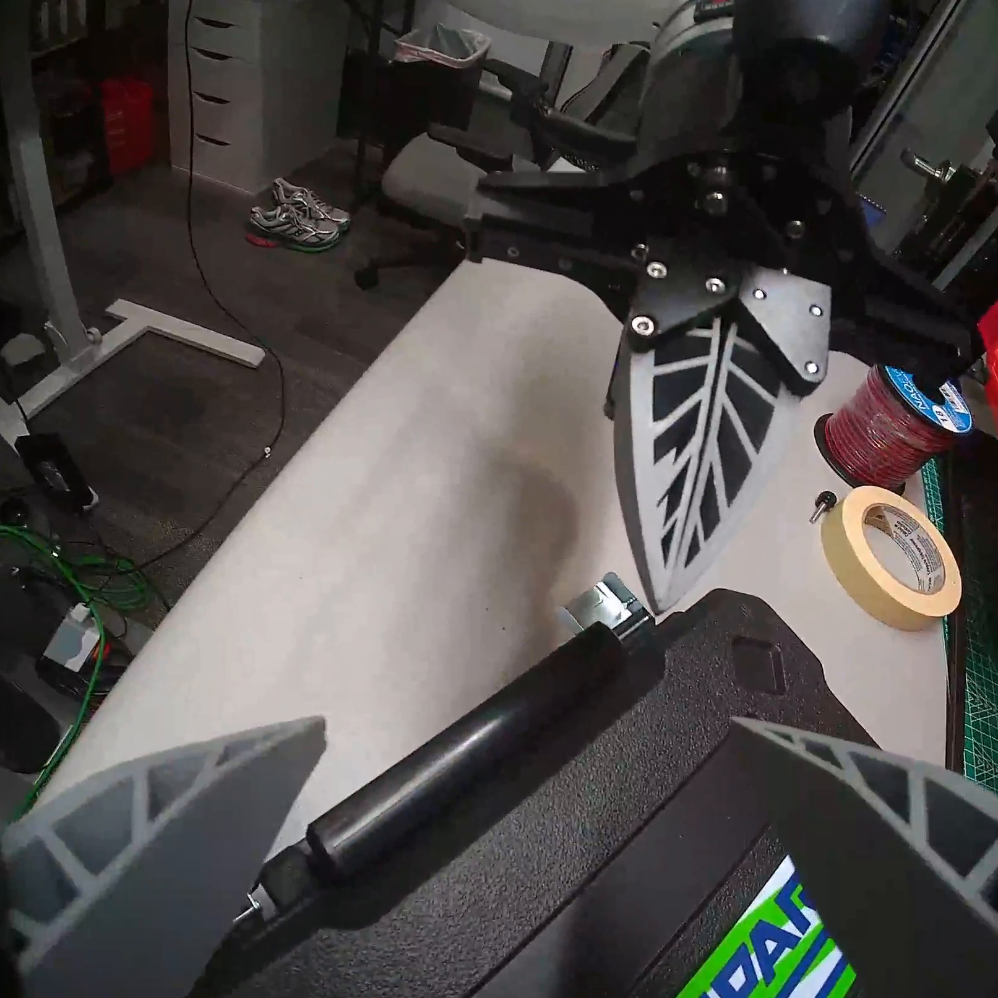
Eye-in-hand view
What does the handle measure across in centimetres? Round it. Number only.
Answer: 2
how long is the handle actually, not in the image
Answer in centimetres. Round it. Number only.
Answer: 11
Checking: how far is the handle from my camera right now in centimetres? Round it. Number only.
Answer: 17
